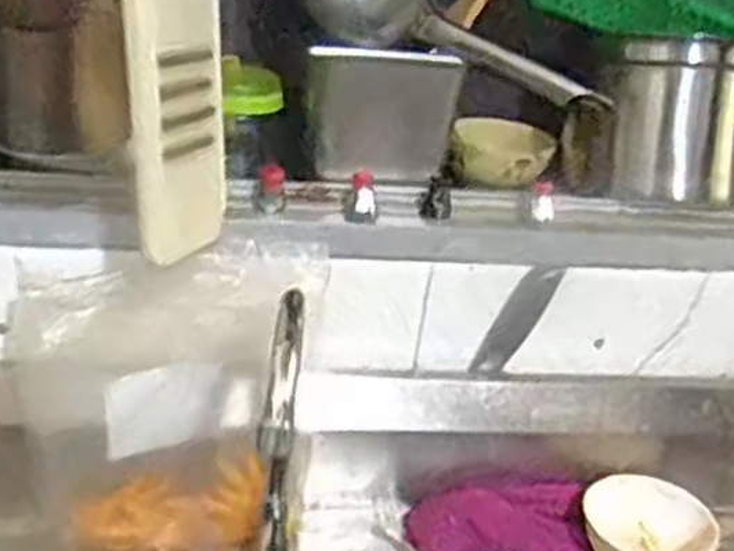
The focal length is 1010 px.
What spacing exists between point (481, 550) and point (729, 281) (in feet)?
1.098

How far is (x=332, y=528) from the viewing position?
35.20 inches

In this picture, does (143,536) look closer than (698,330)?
Yes

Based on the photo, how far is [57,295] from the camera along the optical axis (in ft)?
2.371

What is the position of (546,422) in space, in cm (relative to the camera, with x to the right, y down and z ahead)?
(16.2, 13.3, 91.8)

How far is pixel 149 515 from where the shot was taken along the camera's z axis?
858 millimetres

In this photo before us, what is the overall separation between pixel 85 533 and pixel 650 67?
2.101 ft

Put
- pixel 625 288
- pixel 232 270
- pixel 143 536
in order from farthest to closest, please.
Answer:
pixel 625 288
pixel 143 536
pixel 232 270

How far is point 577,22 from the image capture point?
92.0cm

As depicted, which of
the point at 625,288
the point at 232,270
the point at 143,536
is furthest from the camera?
the point at 625,288

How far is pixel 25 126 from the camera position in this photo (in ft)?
2.255

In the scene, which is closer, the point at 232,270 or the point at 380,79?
the point at 232,270

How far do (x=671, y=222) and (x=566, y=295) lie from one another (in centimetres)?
11.4

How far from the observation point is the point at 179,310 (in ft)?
2.569

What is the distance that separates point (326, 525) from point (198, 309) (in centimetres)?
24.1

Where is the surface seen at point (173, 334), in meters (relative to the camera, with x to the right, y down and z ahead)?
(-0.152, 0.046, 0.787)

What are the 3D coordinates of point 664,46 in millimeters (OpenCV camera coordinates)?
(263, -203, 905)

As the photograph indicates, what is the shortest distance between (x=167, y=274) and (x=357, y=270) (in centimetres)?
17.3

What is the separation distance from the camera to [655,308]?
0.950 meters

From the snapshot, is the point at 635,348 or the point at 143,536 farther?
the point at 635,348

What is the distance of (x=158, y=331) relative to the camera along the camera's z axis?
784 mm

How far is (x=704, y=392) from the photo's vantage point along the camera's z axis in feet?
3.118

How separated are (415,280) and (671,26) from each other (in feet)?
1.030
